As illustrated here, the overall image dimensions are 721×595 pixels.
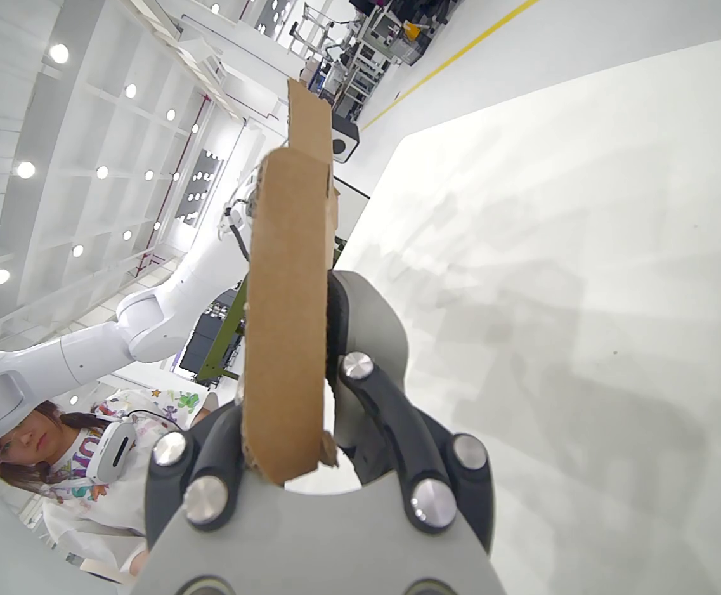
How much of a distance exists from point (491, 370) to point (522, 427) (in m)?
0.046

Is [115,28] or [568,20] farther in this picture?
[115,28]

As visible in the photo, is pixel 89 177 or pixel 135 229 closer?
pixel 89 177

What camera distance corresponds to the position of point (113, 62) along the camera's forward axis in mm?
3446

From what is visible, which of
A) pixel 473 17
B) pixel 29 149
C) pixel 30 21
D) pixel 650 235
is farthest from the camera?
pixel 29 149

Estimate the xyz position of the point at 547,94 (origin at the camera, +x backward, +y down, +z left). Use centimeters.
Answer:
(-27.6, -19.0, -17.6)

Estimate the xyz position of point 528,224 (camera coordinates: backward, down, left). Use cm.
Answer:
(-24.3, -5.9, -13.3)

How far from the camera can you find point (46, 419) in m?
0.651

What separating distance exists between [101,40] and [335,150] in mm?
5256

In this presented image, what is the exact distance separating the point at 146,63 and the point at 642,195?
5998 millimetres

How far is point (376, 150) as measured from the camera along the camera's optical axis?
2.510 meters

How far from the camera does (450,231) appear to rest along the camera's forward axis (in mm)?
335

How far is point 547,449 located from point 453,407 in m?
0.078

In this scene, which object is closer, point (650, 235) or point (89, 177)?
point (650, 235)

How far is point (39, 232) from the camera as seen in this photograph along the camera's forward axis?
141.77 inches

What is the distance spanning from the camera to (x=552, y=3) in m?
1.192

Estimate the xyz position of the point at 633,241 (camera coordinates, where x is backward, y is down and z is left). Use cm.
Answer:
(-16.8, -3.1, -15.1)

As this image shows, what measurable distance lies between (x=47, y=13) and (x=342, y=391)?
5.044m

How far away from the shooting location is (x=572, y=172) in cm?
22.2

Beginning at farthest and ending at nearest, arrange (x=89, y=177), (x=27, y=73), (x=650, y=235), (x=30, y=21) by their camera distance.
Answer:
1. (x=89, y=177)
2. (x=27, y=73)
3. (x=30, y=21)
4. (x=650, y=235)

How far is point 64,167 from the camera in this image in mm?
3544

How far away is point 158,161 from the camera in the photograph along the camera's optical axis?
5.075 metres

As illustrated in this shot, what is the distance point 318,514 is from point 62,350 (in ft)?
1.993
